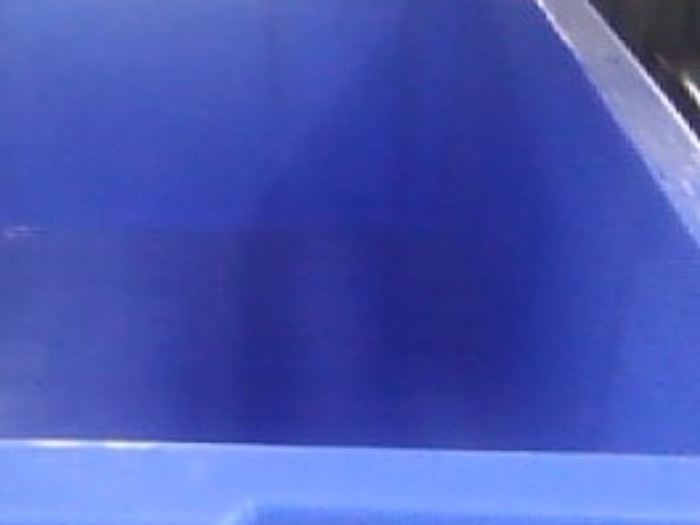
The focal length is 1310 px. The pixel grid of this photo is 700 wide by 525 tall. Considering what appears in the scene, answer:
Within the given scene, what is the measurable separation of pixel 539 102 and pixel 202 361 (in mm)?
185

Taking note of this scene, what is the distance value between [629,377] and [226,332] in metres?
0.263

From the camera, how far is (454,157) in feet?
2.131

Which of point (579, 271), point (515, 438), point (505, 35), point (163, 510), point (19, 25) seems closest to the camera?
point (163, 510)

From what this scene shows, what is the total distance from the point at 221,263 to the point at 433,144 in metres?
0.126

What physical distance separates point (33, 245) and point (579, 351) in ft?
1.127

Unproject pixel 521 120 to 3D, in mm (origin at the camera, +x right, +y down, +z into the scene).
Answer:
(64, -53, 508)

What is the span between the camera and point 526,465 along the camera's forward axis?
230mm

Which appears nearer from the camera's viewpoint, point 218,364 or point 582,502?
point 582,502

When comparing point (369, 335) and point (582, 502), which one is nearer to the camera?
point (582, 502)

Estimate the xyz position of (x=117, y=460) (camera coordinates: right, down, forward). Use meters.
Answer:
(-0.040, 0.034, 0.224)

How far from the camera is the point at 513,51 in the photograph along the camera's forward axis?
530 millimetres

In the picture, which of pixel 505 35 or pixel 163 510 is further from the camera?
pixel 505 35

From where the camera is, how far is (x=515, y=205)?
1.665 feet

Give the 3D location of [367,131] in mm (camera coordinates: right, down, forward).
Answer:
(8, -67, 677)

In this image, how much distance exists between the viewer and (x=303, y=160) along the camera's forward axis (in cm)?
68.0

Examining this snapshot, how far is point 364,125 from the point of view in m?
0.676

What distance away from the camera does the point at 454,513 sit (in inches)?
8.65

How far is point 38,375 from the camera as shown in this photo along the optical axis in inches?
21.65

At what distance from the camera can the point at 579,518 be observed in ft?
0.723

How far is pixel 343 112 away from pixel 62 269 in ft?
0.535

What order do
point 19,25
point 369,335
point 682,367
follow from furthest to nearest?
1. point 19,25
2. point 369,335
3. point 682,367

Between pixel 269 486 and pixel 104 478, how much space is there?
2.8 cm
